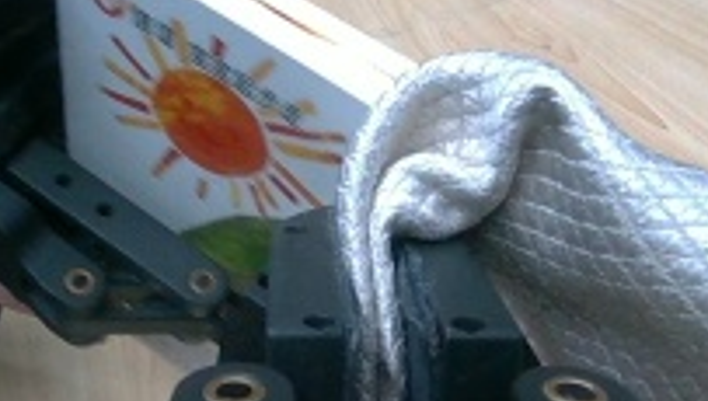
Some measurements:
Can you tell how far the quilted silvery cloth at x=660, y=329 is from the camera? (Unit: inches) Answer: The camera is 3.6 in from the quilted silvery cloth at x=660, y=329.
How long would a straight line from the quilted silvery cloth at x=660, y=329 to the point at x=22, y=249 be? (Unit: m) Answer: Straight line: 0.101 m.
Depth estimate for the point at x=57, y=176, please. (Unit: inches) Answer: The depth is 5.5 in.
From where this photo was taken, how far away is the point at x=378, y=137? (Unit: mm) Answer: 92 mm or so.
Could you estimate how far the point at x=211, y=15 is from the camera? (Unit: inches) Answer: It's about 4.2 in away.
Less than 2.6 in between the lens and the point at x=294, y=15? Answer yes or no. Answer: No
